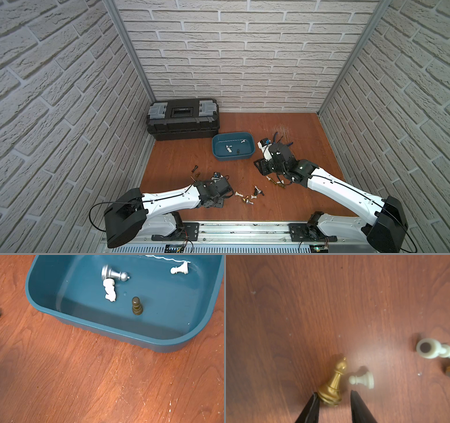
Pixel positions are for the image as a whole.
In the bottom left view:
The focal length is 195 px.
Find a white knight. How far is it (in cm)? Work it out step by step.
Location: (109, 289)
Edge pixels: (108, 279), (110, 300)
Apparent size = sqrt((110 - 108)^2 + (300 - 279)^2) = 21 px
Physical size ≈ 3.1 cm
Depth = focal length * physical size / apparent size = 195 * 3.1 / 21 = 28.8 cm
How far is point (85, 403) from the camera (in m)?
0.273
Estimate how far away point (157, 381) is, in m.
0.257
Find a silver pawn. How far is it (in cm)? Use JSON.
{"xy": [113, 273], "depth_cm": 30.1}
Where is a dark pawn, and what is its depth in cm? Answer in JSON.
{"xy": [137, 305], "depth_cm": 26.8}
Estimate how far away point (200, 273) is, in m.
0.280
